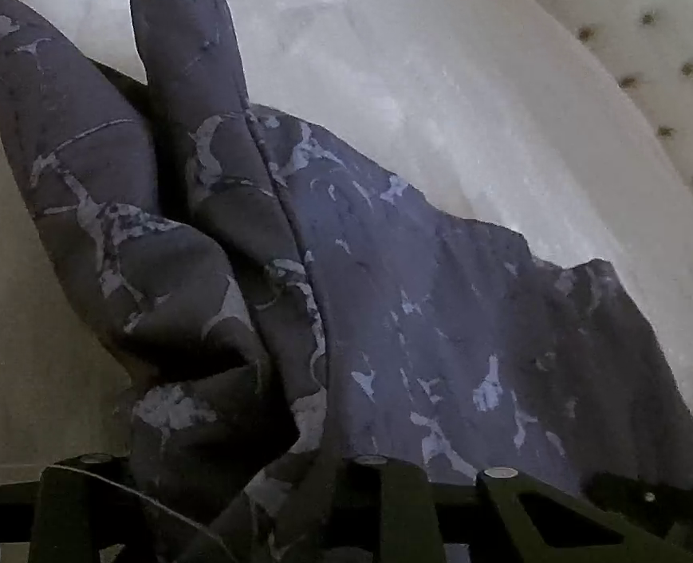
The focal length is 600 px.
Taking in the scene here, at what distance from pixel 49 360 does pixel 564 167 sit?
74.1 centimetres

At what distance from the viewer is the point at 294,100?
0.399 meters

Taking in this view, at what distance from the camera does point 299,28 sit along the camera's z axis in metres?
0.484

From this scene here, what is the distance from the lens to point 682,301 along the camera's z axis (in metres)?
0.823

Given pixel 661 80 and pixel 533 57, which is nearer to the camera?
pixel 533 57

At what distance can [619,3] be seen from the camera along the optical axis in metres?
1.167

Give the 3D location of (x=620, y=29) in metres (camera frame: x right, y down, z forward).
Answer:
(0.659, -0.573, 1.196)

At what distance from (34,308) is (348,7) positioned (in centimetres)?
53.4

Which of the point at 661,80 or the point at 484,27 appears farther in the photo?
the point at 661,80

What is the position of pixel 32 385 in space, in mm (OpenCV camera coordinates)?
(-102, 34, 174)

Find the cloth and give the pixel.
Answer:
(403, 275)

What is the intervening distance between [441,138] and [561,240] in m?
0.183

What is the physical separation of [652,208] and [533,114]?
30.2 centimetres

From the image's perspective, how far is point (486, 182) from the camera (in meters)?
0.565

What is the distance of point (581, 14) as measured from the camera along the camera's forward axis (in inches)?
47.74

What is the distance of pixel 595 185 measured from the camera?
817 mm

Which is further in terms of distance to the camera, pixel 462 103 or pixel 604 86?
pixel 604 86

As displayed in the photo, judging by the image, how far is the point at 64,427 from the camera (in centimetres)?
17.3
